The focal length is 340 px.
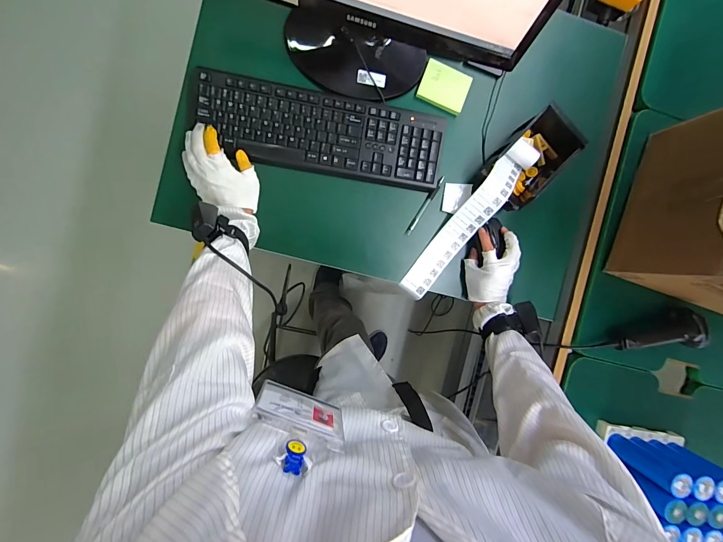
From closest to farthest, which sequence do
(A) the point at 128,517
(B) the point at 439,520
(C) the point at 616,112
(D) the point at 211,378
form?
1. (A) the point at 128,517
2. (B) the point at 439,520
3. (D) the point at 211,378
4. (C) the point at 616,112

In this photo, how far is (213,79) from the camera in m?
0.530

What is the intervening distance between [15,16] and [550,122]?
67.32 inches

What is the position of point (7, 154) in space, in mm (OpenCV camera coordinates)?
(-1317, -434, 1254)

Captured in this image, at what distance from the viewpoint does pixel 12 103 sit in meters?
1.216

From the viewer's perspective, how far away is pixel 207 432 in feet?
0.865

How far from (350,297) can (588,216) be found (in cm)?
78.8

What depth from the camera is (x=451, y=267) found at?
0.632m

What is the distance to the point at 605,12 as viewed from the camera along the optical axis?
0.585 metres

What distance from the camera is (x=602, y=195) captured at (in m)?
0.578

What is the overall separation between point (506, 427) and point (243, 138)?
58.8cm

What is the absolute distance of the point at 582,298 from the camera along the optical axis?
59.1cm

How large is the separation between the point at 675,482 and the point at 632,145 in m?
0.524

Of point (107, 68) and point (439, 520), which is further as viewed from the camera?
point (107, 68)

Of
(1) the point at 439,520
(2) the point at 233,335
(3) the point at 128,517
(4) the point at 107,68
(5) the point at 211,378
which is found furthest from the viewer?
(4) the point at 107,68

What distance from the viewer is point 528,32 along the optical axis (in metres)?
0.460

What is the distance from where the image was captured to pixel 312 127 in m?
0.563

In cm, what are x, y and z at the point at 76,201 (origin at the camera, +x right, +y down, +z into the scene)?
(-98.2, -24.1, 116.3)

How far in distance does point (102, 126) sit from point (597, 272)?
1.493 m

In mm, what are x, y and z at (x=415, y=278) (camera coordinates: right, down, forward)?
(99, 13, 616)

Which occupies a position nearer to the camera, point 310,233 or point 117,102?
point 310,233

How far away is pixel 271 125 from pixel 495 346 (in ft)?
1.683

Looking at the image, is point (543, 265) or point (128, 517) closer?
point (128, 517)
